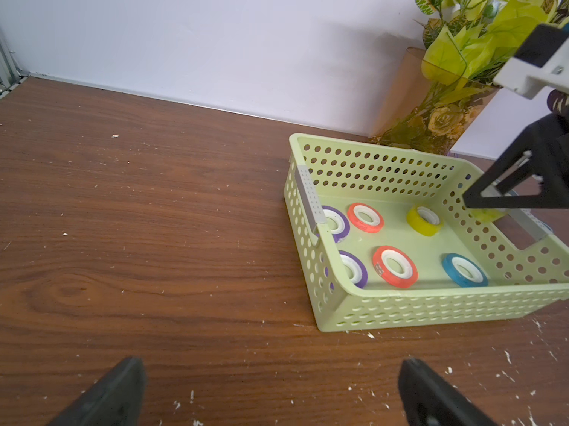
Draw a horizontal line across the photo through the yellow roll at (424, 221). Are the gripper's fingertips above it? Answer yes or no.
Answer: no
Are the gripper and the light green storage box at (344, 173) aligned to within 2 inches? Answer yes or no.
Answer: no
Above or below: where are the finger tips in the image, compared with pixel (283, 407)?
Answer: above
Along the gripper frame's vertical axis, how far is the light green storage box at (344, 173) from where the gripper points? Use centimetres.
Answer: 2.9 centimetres down
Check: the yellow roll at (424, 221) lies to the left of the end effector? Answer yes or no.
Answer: no
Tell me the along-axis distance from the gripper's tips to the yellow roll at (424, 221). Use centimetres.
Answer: about 26.5 centimetres
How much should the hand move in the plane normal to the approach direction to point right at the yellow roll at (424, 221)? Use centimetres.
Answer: 22.2 centimetres right; 8.8 centimetres down
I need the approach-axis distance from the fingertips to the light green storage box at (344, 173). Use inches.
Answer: about 11.6 inches
